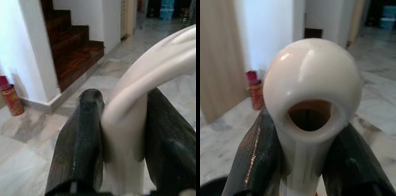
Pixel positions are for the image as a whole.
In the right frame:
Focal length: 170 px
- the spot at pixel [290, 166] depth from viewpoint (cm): 6.9
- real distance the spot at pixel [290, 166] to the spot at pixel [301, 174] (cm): 0.8
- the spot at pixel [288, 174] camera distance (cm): 7.5
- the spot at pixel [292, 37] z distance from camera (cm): 96.8
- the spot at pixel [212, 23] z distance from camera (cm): 94.6
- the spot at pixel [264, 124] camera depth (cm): 6.7
